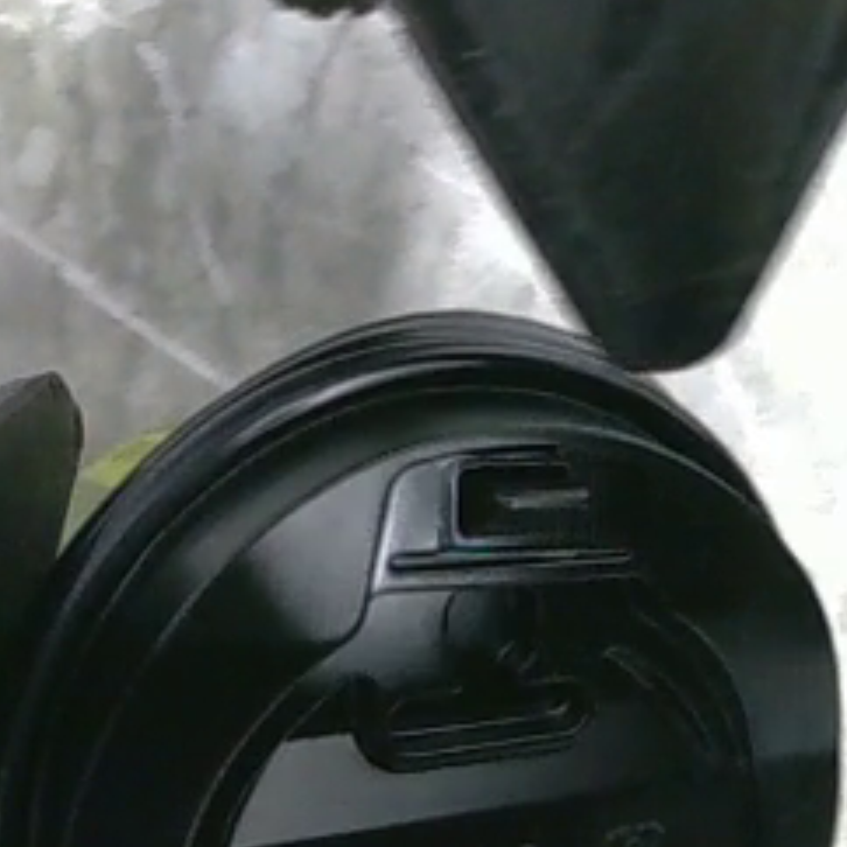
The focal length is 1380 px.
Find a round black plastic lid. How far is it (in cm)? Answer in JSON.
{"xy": [414, 747], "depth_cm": 11.8}
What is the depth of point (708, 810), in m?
0.131
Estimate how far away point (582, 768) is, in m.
0.125
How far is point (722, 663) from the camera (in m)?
0.131
